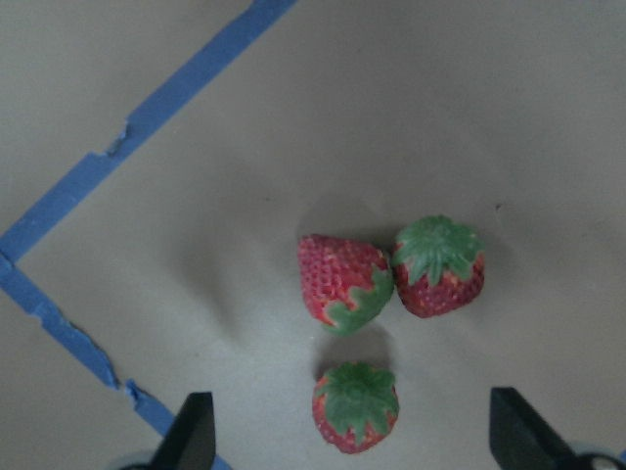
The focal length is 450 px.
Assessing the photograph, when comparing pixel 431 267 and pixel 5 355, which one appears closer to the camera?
pixel 431 267

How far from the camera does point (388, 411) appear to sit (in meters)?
0.16

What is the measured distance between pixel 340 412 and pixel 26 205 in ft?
0.43

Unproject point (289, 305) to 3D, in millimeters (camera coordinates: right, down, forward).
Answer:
(-10, 26, 173)

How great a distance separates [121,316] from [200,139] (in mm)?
72

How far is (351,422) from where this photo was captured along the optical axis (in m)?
0.15

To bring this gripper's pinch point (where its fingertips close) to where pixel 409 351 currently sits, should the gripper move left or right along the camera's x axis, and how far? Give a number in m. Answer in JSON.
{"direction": "right", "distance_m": 0.026}

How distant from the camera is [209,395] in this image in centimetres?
14.5

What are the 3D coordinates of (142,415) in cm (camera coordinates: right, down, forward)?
(-6.7, 7.0, 17.6)

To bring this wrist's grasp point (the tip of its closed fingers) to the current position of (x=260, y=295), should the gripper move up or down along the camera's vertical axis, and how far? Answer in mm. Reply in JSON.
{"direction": "up", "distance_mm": 36}

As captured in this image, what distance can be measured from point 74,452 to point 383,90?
18.2 centimetres

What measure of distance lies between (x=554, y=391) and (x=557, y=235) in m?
0.07

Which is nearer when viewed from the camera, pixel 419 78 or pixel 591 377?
pixel 419 78

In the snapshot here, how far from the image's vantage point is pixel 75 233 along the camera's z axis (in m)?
0.16

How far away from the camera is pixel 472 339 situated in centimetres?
18.1

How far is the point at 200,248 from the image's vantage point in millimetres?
167

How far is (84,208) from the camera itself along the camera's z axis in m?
0.16

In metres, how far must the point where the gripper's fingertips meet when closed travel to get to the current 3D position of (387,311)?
0.04

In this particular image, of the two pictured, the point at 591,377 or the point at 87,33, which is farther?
the point at 591,377

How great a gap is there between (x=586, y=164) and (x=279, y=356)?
0.14 m

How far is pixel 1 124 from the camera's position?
154 mm

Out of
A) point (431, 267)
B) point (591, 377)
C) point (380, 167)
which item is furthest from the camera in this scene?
point (591, 377)

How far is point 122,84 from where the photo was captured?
155 mm

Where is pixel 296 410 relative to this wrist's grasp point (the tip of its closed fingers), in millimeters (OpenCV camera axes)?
(-19, 12, 21)

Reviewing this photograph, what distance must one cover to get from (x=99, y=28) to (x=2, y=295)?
101 mm

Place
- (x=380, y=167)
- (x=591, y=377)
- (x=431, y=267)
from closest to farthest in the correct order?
(x=431, y=267) → (x=380, y=167) → (x=591, y=377)

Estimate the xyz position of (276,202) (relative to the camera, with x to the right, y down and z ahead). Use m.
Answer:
(-0.014, -0.013, 0.166)
